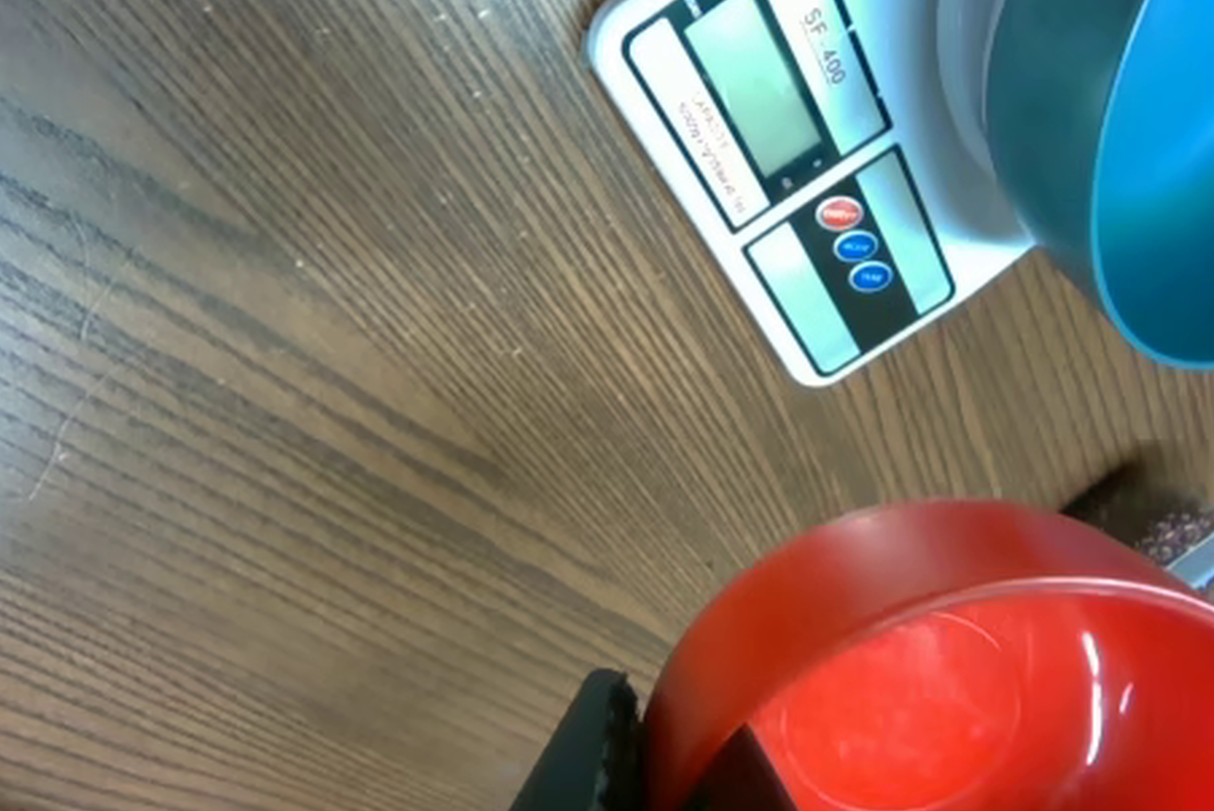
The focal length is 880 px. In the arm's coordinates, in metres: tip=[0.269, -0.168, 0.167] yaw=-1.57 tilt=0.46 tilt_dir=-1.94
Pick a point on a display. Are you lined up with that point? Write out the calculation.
Display: pixel (749, 71)
Spot straight below the gripper: (383, 175)
Offset right in the picture ≈ 0.095 m
Offset up in the picture ≈ 0.022 m
Picture right, in the arm's axes = (cos(yaw), sin(yaw)) = (cos(-1.57), sin(-1.57)) = (0.001, -1.000)
Picture up, in the arm's axes = (-sin(yaw), cos(yaw)) = (1.000, 0.001)
Move = offset right · picture right + offset up · picture up = 0.095 · (0.001, -1.000) + 0.022 · (1.000, 0.001) = (0.022, -0.095) m
Goal = tip + move = (0.269, -0.168) + (0.022, -0.095) = (0.291, -0.263) m
Length of the move = √(0.022² + (-0.095)²) = 0.098 m
Lined up (within 0.02 m)? 0.098 ≥ 0.02, so no
